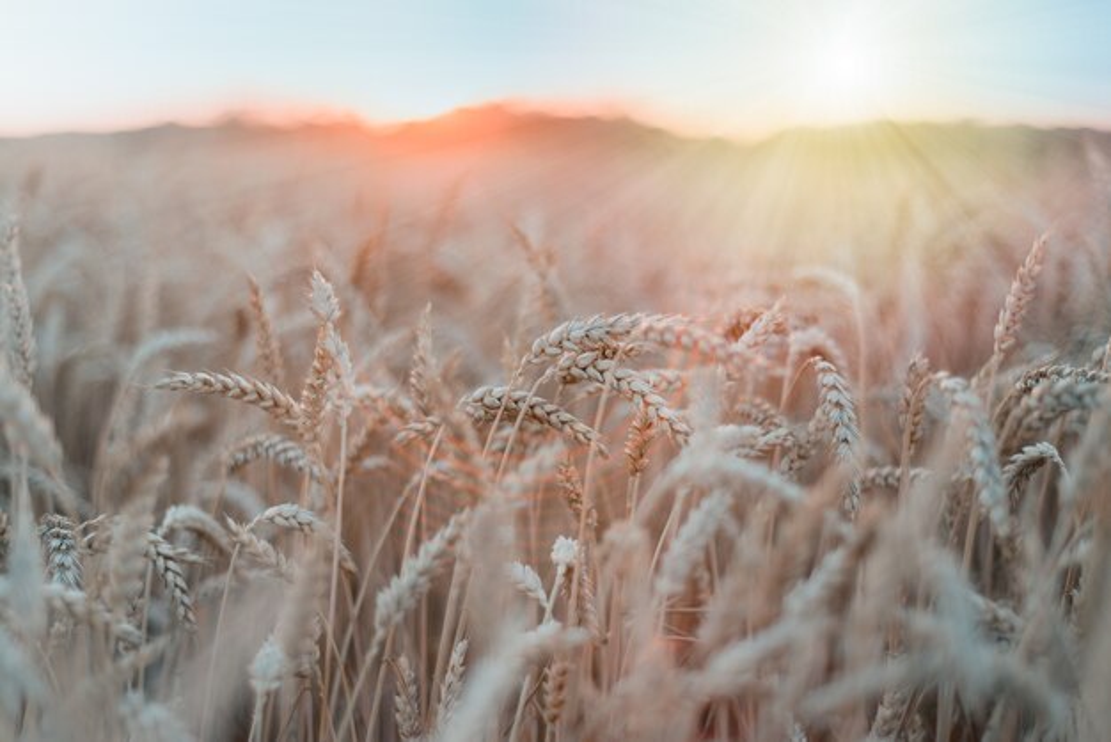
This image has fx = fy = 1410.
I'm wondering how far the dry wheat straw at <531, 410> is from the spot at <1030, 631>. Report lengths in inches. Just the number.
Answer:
11.2
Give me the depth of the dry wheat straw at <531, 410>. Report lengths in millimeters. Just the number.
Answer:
777
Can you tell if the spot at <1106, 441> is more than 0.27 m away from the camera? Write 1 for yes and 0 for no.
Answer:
1
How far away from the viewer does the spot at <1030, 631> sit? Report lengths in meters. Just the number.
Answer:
0.712
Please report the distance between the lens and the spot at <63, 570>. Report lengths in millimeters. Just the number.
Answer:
743
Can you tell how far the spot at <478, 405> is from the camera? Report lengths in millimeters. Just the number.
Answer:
791
